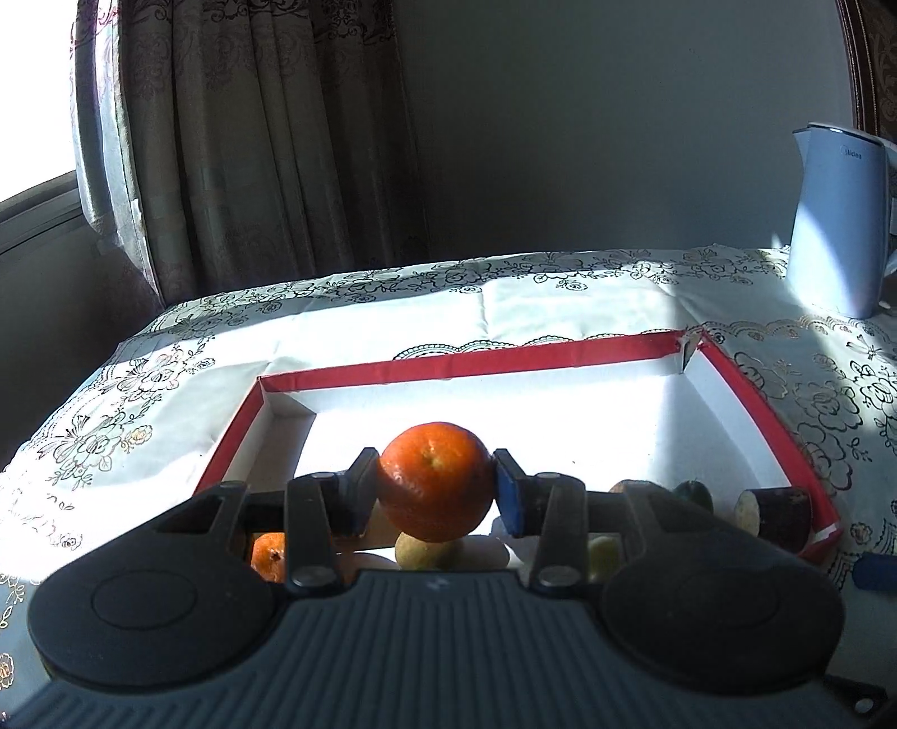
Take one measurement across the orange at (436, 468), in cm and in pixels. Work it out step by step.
True size ≈ 4.1 cm
Edge pixels: (436, 421), (436, 543)
Apparent size = 543 - 421 = 122 px
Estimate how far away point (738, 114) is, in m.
0.826
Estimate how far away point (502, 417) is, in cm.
26.2
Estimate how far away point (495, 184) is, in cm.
113.6
